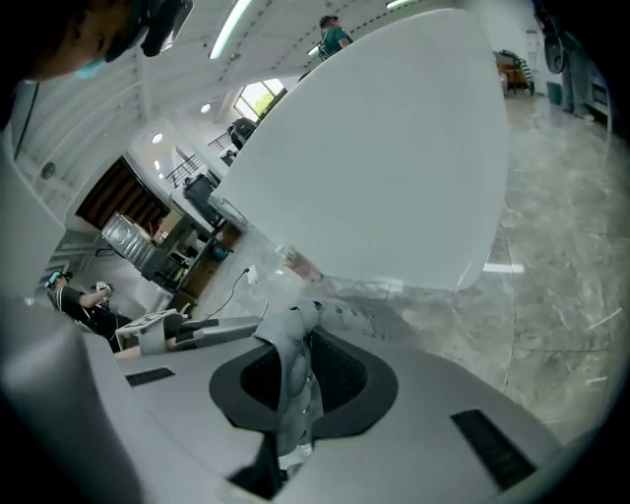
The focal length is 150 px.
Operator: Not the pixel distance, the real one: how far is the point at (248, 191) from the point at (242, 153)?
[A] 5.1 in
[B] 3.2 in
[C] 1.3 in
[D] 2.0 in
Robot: [A]
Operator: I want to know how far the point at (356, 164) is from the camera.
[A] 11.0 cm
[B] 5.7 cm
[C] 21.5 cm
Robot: [C]
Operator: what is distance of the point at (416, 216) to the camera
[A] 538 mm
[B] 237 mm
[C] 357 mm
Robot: [B]
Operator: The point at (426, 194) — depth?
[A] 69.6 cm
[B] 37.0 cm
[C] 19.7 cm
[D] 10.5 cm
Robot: [C]
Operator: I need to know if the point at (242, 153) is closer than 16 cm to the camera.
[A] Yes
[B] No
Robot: [B]
